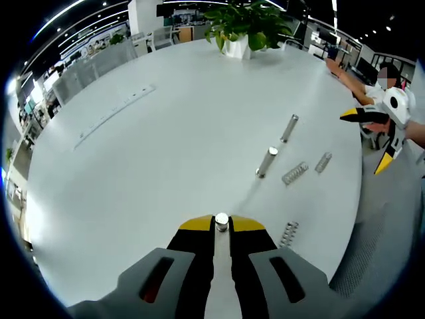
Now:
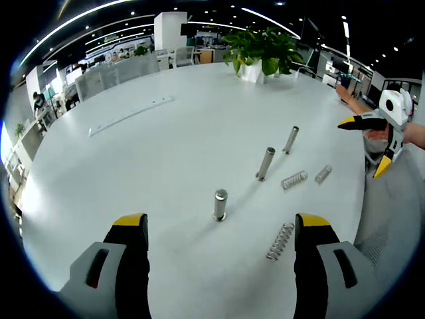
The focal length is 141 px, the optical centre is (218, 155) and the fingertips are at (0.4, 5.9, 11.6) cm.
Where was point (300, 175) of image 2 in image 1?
[301, 167]
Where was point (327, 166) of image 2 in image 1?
[327, 153]
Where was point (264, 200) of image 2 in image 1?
[267, 198]
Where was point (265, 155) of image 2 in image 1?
[267, 155]
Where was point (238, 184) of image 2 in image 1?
[239, 183]
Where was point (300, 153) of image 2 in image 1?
[298, 140]
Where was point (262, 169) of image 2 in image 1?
[263, 166]
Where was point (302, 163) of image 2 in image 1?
[301, 152]
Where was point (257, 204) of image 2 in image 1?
[260, 204]
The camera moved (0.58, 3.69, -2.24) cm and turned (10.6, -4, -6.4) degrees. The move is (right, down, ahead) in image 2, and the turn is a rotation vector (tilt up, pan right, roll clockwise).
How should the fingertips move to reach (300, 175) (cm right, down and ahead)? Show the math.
Match in image 1: (301, 167)
Lens distortion: significant, but it mostly cancels in the depth
Without the rotation = (301, 167) rotated by (-10.6, 4, 6.4) degrees = (315, 206)
Parallax in y = 206 - 175 = 31 px
Pixels from centre = 206 - 155 = 51 px
Depth = (focal length · move down - pixels from centre · move ahead) / parallax = (141 · 3.69 - 51 · (-2.24)) / 31 = (520.29 - (-114.24)) / 31 = 634.53 / 31 = 20.5 cm
Right of the camera ≈ 13.7 cm
Down from the camera ≈ 3.4 cm
From the fingertips = (right, down, depth) - fingertips = (13.7, 3.4, 20.5) - (0.4, 5.9, 11.6) = (13.3, -2.5, 8.9) cm
Between the fingers? no
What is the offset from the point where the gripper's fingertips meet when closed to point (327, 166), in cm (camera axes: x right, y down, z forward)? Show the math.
Match in image 1: (327, 153)
Lens distortion: significant, but it mostly cancels in the depth
Without the rotation = (327, 153) rotated by (-10.6, 4, 6.4) degrees = (345, 194)
Parallax in y = 194 - 166 = 28 px
Pixels from centre = 194 - 155 = 39 px
Depth = (focal length · move down - pixels from centre · move ahead) / parallax = (141 · 3.69 - 39 · (-2.24)) / 28 = (520.29 - (-87.36)) / 28 = 607.65 / 28 = 21.7 cm
Right of the camera ≈ 21.7 cm
Down from the camera ≈ 2.2 cm
From the fingertips = (right, down, depth) - fingertips = (21.7, 2.2, 21.7) - (0.4, 5.9, 11.6) = (21.3, -3.7, 10.1) cm
Between the fingers? no
